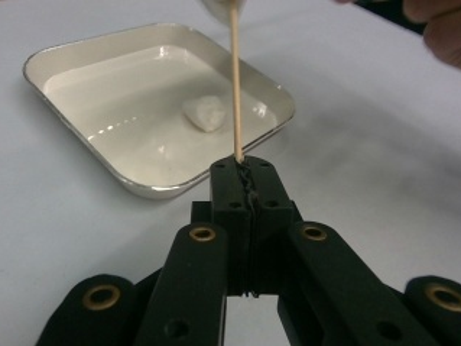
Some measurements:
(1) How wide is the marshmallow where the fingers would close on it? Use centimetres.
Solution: About 3 centimeters.
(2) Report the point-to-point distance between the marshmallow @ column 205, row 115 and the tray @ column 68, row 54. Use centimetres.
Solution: About 11 centimeters, straight-line.
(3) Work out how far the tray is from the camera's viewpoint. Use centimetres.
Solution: Around 23 centimeters.
